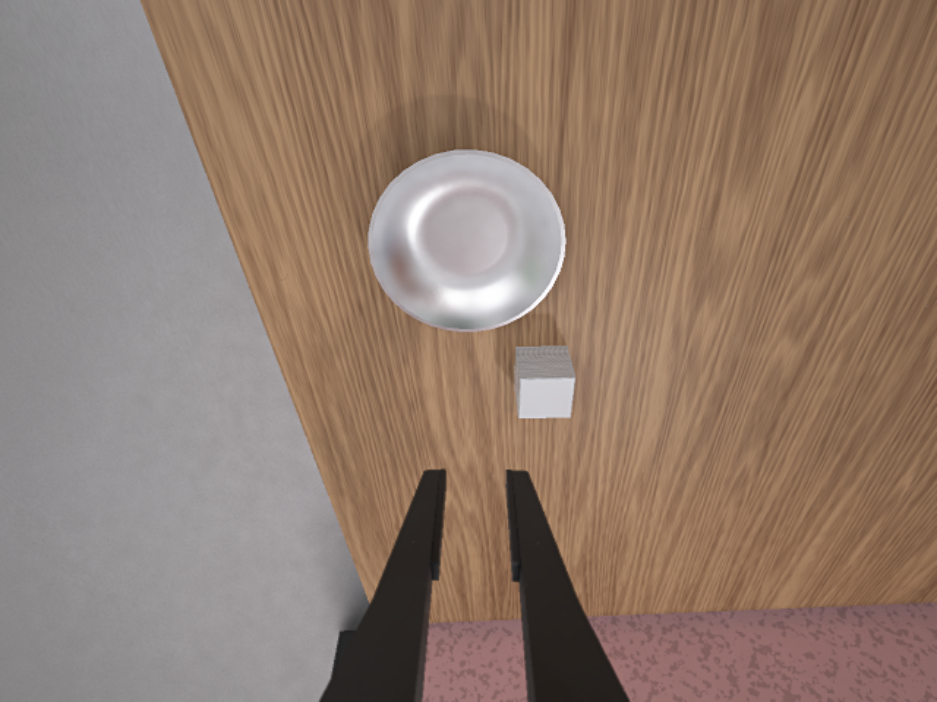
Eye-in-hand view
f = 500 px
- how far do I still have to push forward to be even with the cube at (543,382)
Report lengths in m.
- about 0.244 meters
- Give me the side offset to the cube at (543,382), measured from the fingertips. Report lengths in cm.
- right: 5.6 centimeters
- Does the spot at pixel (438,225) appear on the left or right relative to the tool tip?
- left
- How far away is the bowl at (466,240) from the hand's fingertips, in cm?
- about 26.7 centimeters
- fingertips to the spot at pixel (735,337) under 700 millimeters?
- yes
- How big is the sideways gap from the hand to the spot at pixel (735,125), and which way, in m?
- right: 0.174 meters
